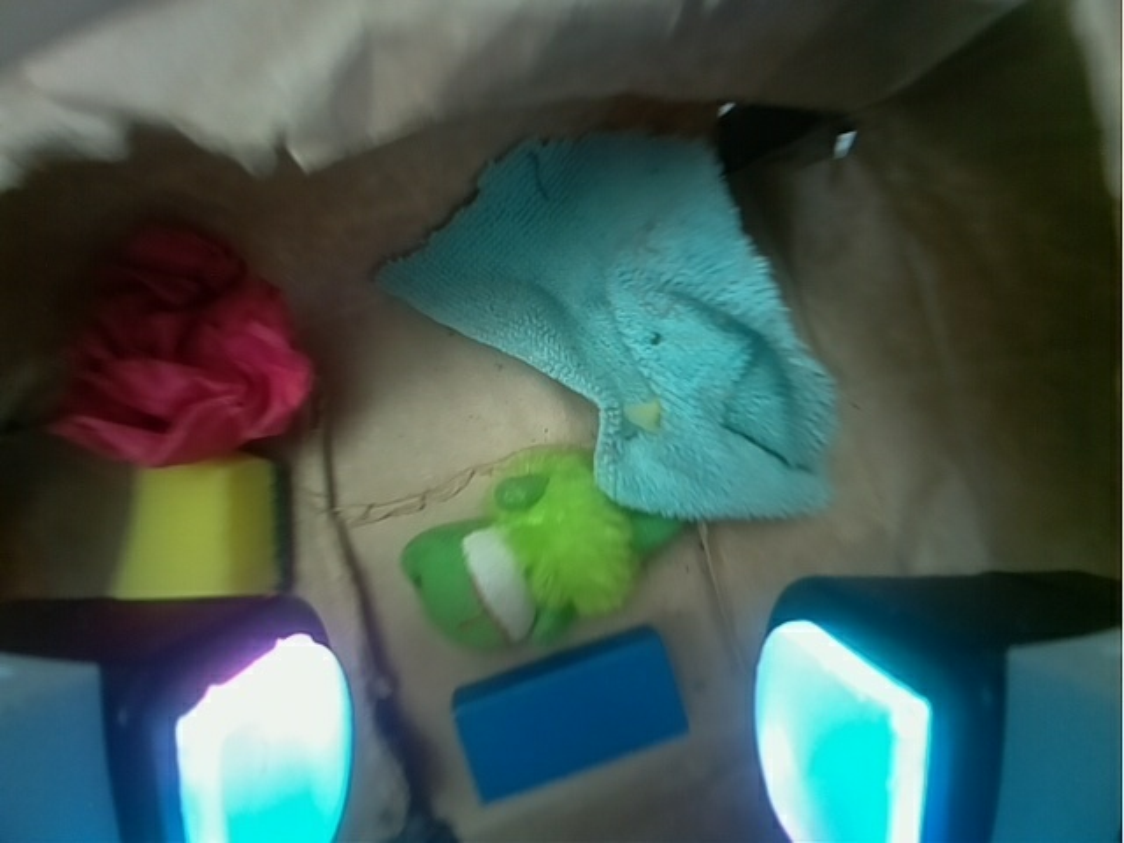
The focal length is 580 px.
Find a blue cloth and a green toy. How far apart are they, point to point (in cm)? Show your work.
Blue cloth: at (705, 367), depth: about 13.3 cm
Green toy: at (555, 554), depth: about 14.4 cm
Difference in the image plane: about 5.6 cm
Depth difference = 14.4 - 13.3 = 1.1 cm
Distance = sqrt(difference in the image plane^2 + depth difference^2) = sqrt(5.6^2 + 1.1^2) = 5.7 cm
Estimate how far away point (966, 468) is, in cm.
15.0
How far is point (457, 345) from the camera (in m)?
0.18
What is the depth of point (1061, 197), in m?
0.09
